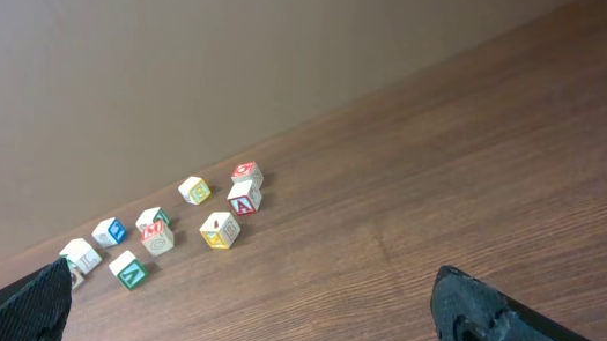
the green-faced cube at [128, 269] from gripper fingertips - 39.3 cm.
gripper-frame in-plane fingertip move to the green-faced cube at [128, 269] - Left by 14.8 cm, down by 24.6 cm.
